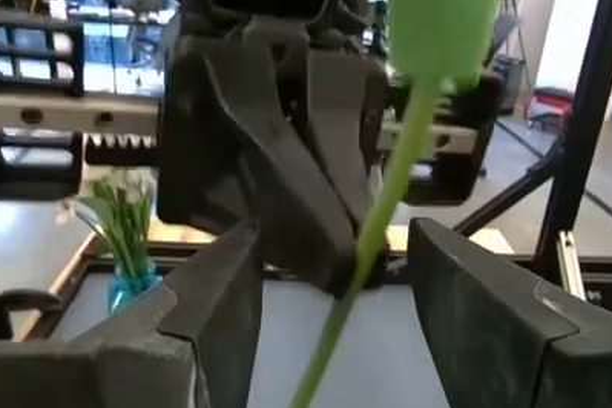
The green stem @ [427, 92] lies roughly 4.8 centimetres from the fingertips.
